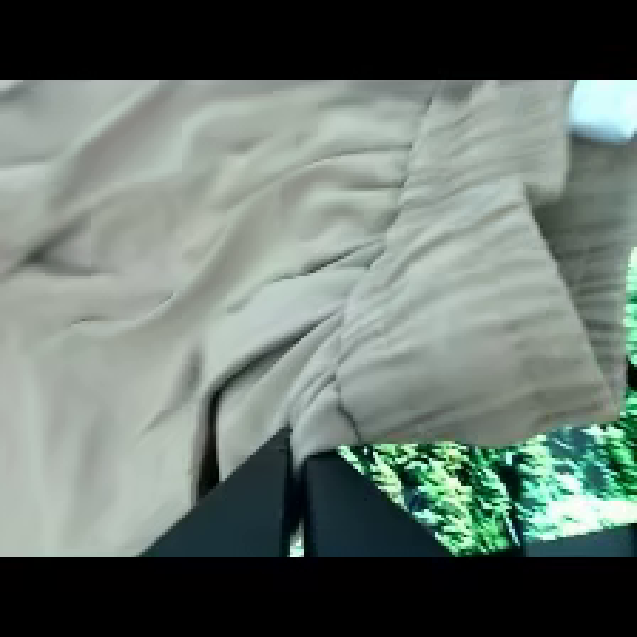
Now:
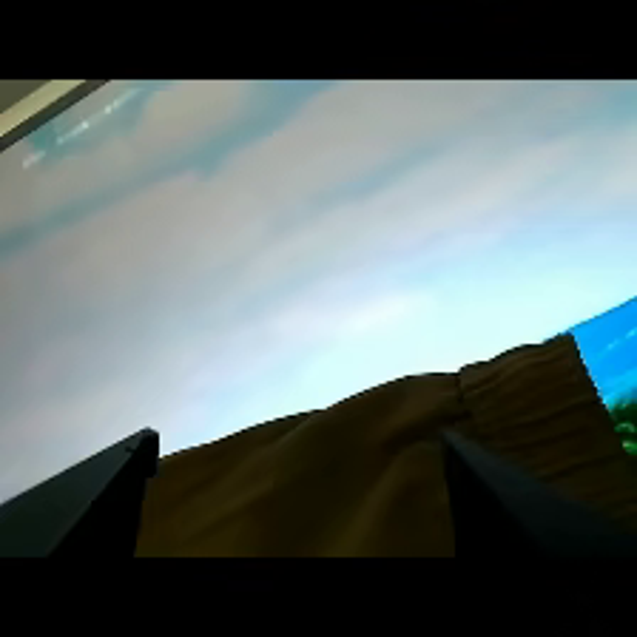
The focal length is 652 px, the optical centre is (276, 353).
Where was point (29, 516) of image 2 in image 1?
on the gripper
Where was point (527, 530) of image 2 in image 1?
on the gripper
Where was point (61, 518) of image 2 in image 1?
on the gripper
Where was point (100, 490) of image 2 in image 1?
on the gripper
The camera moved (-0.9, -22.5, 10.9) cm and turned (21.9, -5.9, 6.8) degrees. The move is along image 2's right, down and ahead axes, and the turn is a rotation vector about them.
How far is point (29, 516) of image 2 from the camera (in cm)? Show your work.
Match in image 1: it moves with the camera, so can't triangulate
Estimated depth ≈ 13.8 cm
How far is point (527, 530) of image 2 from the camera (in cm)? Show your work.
Match in image 1: it moves with the camera, so can't triangulate
Estimated depth ≈ 13.5 cm
